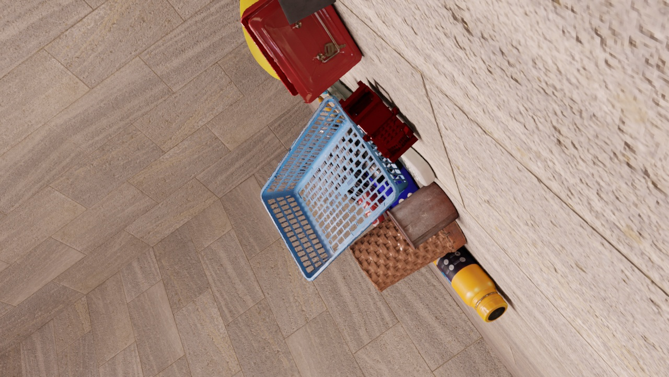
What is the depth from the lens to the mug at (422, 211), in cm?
92.7
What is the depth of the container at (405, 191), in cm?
114.2
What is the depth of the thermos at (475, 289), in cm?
107.1
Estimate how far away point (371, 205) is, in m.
1.109
